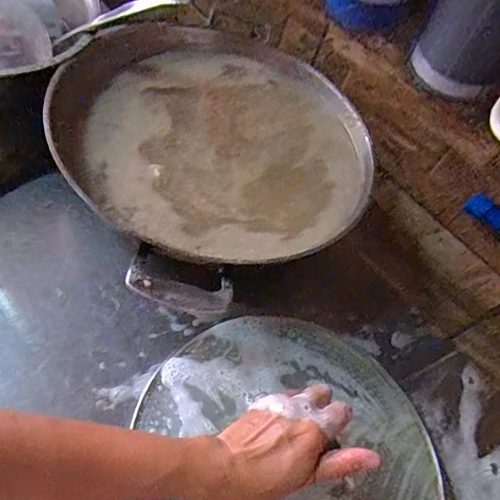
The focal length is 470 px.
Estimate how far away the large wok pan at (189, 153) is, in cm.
51.2
